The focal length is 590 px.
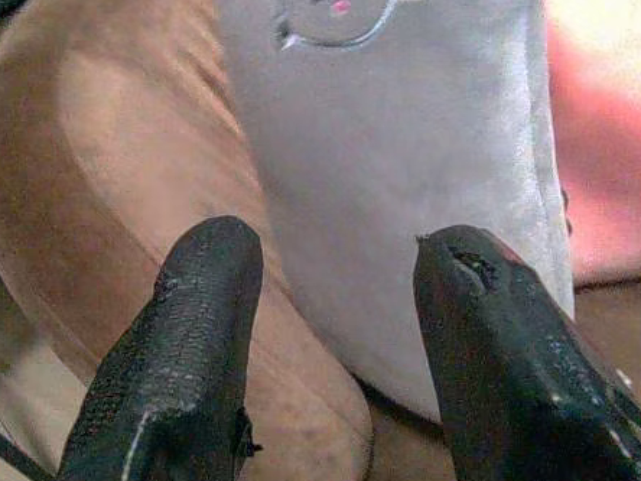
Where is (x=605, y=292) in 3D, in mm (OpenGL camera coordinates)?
(245, -44, -525)

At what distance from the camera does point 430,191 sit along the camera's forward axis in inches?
12.41

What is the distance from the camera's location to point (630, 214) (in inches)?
18.39

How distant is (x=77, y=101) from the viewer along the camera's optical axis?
440mm

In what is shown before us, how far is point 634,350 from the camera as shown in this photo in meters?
0.494

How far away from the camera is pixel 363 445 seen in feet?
1.433

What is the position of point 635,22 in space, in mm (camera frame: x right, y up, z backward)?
(239, 166, -449)

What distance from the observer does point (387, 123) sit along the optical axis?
0.993 feet

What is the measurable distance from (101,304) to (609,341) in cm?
40.0

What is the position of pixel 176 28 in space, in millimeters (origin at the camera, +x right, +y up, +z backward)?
(-133, 197, -531)

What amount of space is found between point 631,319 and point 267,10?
0.394 meters

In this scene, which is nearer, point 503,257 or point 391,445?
point 503,257

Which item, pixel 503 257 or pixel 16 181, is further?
pixel 16 181

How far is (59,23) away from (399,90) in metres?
0.350

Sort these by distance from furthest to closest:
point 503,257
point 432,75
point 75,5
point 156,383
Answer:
1. point 75,5
2. point 432,75
3. point 503,257
4. point 156,383

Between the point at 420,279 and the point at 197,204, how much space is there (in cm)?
33.8

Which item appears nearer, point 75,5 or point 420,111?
point 420,111

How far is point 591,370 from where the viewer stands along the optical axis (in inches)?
2.55

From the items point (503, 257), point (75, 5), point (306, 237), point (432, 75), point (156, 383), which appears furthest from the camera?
point (75, 5)

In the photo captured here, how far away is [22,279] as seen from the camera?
392mm

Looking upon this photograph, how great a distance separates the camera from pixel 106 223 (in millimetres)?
383

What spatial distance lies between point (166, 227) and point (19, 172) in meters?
0.119

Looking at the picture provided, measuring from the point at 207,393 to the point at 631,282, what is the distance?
54.0 cm
